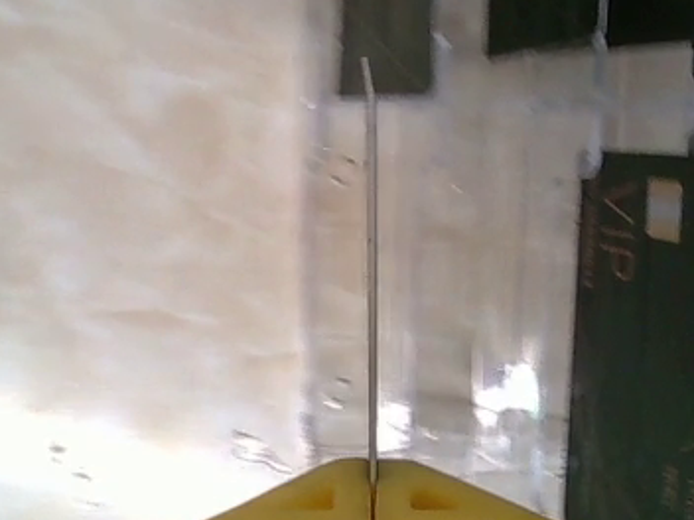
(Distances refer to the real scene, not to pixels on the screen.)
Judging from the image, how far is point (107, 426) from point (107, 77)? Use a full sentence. As the crow flies, point (107, 426) to point (107, 77) is 0.096 m.
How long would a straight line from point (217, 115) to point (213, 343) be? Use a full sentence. Point (217, 115) and point (213, 343) are 0.063 m apart.
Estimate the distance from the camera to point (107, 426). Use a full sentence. In camera coordinates, point (107, 426) has a depth of 0.222 m.
